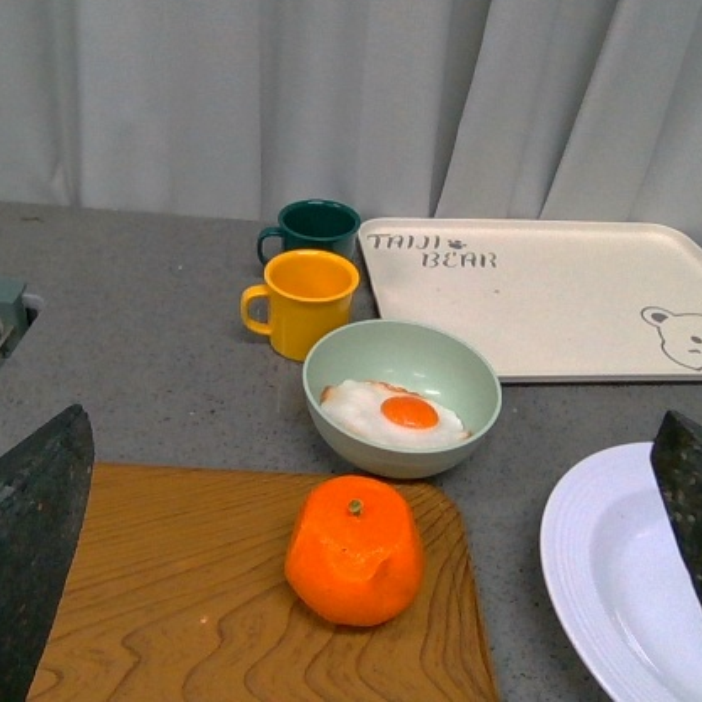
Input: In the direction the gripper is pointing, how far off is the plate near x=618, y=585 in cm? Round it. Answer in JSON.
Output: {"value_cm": 17}
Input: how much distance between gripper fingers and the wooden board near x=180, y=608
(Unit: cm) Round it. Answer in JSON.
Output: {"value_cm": 30}
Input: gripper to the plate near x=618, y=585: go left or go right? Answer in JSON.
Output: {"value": "right"}
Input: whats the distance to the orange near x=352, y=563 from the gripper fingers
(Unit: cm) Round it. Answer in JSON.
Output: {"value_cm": 25}
